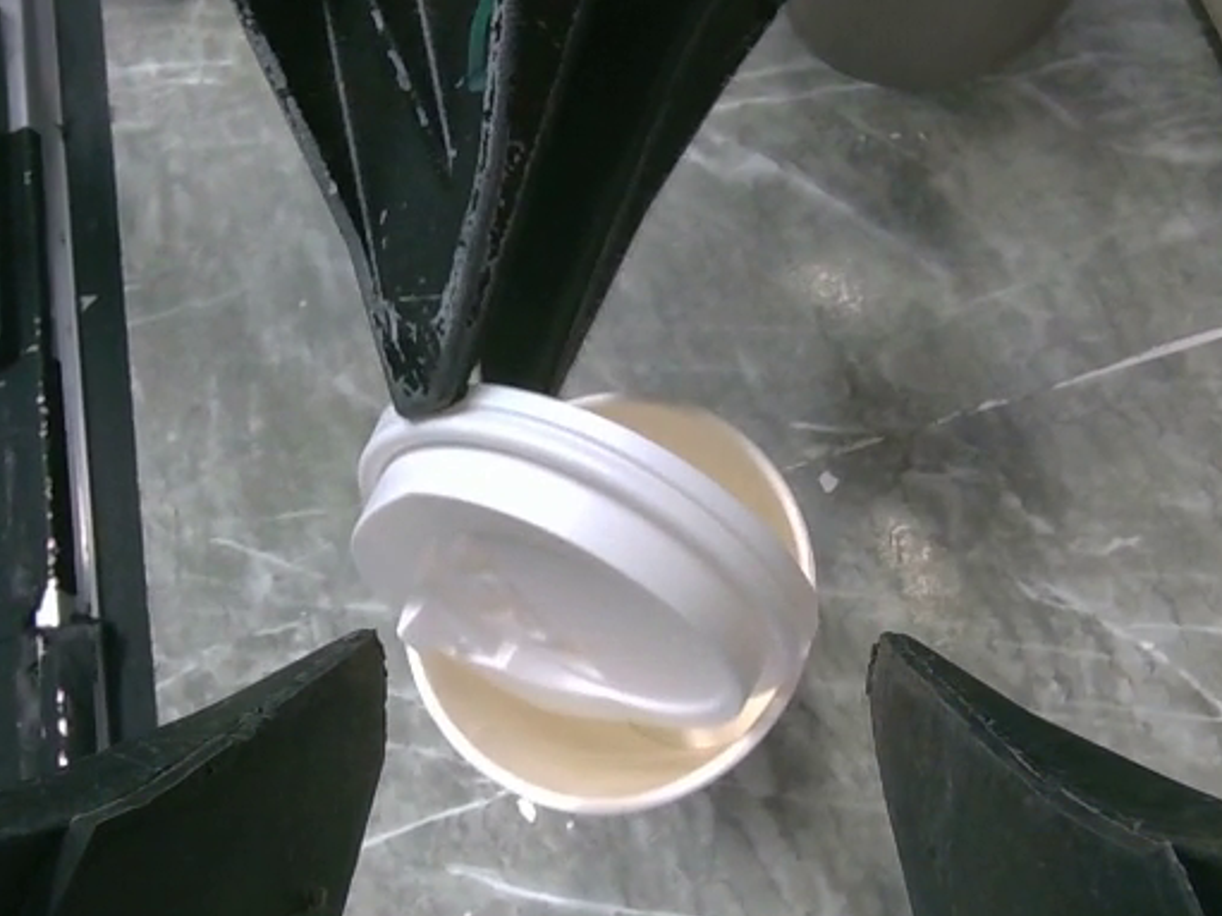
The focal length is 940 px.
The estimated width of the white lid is 3.2 inches.
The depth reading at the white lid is 5.7 inches.
